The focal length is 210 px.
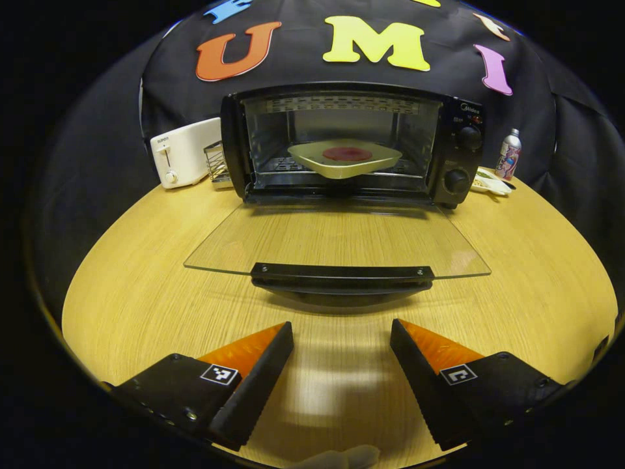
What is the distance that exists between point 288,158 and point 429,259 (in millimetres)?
265

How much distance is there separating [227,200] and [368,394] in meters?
0.340

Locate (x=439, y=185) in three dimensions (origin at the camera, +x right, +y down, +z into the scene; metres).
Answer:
(0.158, -0.072, 0.221)

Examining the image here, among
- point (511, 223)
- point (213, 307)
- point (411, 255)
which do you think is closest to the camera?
point (213, 307)

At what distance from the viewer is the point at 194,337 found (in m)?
0.140

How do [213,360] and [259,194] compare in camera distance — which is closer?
[213,360]

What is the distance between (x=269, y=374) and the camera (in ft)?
0.291

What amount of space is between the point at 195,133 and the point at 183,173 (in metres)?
0.098

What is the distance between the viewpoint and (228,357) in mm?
91

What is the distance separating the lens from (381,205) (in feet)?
0.847

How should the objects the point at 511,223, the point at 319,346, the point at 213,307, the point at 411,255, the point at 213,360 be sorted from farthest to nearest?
the point at 511,223 > the point at 411,255 > the point at 213,307 > the point at 319,346 > the point at 213,360

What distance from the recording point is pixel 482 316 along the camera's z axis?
0.125 m

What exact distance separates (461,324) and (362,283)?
10.1 centimetres

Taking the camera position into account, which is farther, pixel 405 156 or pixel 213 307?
pixel 405 156

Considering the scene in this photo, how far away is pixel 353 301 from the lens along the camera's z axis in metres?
0.139

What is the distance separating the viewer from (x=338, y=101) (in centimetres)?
23.8

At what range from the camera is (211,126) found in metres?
0.400

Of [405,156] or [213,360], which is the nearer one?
[213,360]

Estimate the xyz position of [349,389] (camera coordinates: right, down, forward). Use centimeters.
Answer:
(2.0, 12.0, 10.3)

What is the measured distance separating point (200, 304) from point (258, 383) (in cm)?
12.5

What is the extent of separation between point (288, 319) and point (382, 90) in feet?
0.879

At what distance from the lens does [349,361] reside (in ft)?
0.397

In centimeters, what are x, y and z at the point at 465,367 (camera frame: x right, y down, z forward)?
(6.5, 6.8, 5.5)
